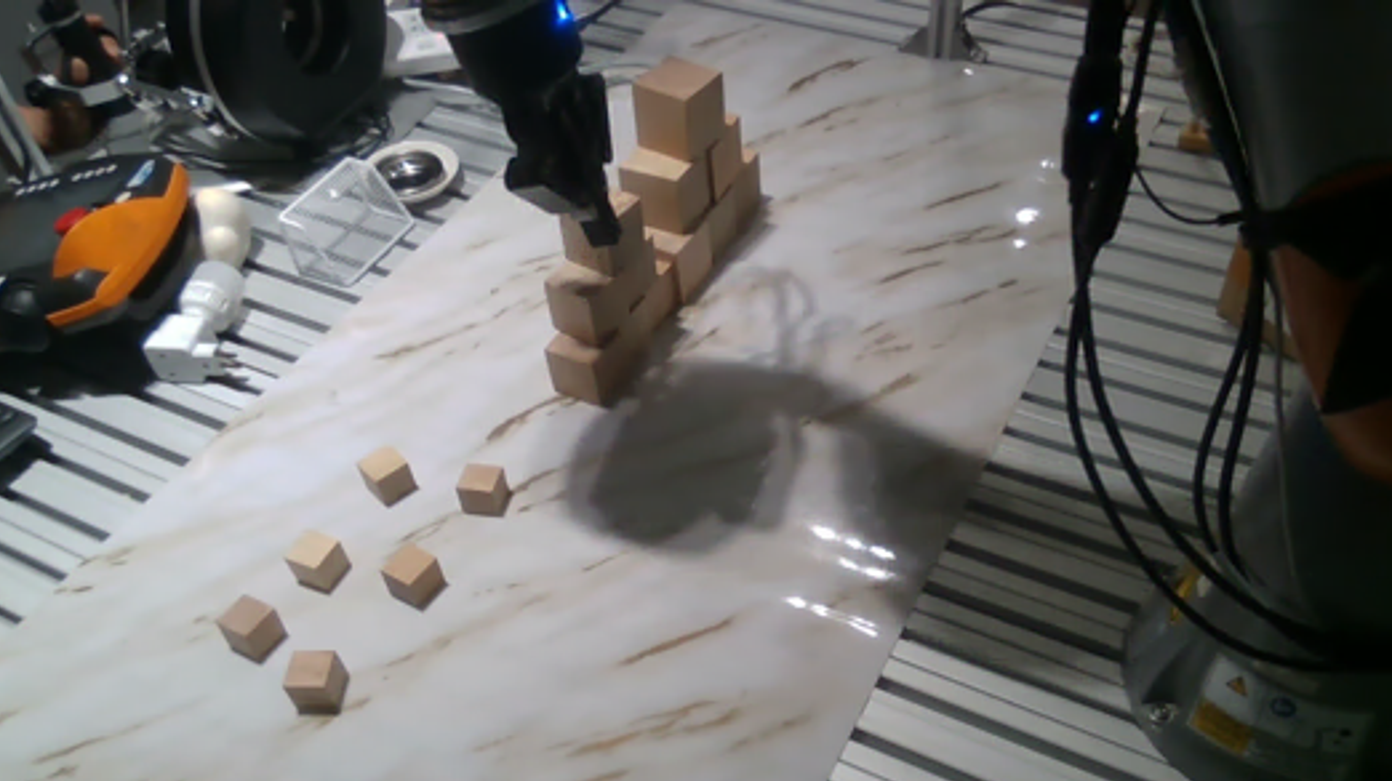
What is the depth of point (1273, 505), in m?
0.681
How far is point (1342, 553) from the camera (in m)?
0.657
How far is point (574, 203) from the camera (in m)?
0.790
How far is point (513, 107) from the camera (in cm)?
74.7
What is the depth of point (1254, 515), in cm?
68.7
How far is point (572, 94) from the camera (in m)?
0.785
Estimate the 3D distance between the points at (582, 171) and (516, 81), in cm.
7.8
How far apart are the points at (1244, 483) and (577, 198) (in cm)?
44.5
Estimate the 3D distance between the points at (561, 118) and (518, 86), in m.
0.038
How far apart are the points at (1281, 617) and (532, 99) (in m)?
0.532
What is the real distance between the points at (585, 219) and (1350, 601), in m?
0.522
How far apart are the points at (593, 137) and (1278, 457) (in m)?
0.469
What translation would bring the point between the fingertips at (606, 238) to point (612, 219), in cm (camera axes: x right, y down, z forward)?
0.5, -1.1, -0.7
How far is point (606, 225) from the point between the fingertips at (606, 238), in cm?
2.2
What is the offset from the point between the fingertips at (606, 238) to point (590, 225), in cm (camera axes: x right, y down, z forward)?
-0.7, -0.3, -2.8
